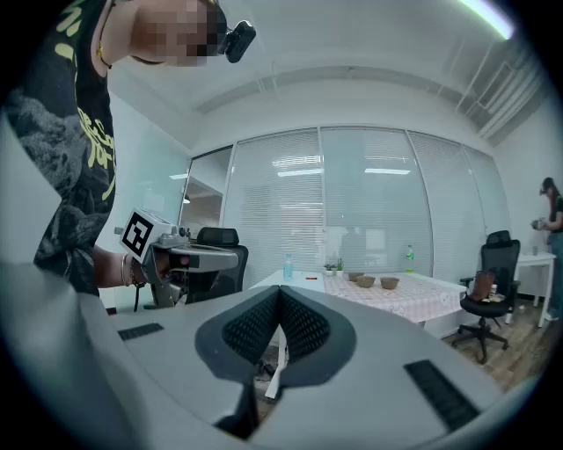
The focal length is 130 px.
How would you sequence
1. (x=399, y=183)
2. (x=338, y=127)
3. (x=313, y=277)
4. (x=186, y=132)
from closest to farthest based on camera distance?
1. (x=313, y=277)
2. (x=399, y=183)
3. (x=338, y=127)
4. (x=186, y=132)

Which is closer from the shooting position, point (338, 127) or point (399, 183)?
point (399, 183)

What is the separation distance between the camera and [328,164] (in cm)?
123.4

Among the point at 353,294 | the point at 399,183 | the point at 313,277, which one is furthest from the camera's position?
the point at 399,183

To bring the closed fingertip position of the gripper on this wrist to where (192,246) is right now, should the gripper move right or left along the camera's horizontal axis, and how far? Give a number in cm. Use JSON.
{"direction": "left", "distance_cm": 16.1}

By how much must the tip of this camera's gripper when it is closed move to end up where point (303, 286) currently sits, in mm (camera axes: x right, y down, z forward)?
(127, 311, 609)

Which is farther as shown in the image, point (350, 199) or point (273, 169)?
point (273, 169)

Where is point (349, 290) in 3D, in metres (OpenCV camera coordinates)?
(0.361, 0.363, 0.621)

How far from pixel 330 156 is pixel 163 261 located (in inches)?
58.20

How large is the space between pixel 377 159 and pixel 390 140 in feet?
1.174

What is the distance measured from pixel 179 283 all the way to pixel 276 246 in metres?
1.073

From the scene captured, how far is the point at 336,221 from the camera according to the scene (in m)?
1.138

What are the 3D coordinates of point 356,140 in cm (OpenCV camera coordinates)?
(80.8, -90.0, 119.2)

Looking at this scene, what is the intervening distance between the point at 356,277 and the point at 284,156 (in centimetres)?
133.0

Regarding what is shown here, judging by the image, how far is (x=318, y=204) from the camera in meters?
1.195

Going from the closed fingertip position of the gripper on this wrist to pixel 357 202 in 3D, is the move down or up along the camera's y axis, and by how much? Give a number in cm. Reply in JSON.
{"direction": "up", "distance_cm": 23.9}

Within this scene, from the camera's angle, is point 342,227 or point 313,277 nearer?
point 313,277

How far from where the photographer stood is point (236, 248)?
1.074 meters

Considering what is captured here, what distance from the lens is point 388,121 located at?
1.098 m

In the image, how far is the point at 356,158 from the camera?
45.89 inches

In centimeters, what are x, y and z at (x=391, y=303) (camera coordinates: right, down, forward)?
(45.8, 33.9, 40.9)

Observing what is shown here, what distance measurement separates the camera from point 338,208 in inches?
45.25

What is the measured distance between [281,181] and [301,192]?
242mm

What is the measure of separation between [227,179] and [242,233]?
690 millimetres

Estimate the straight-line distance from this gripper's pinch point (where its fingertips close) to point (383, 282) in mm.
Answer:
801

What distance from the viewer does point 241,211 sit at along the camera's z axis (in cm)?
138.6

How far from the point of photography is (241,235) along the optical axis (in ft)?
4.388
